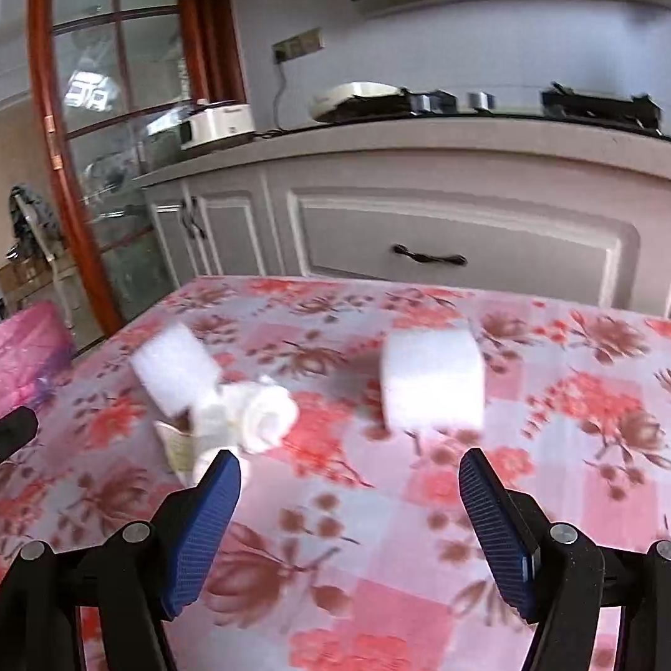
[INFO] estimated width of the white paper towel near (x=431, y=369): 7 cm.
[INFO] farther object (the pink-lined trash bin | the white paper towel near (x=431, y=369)): The pink-lined trash bin.
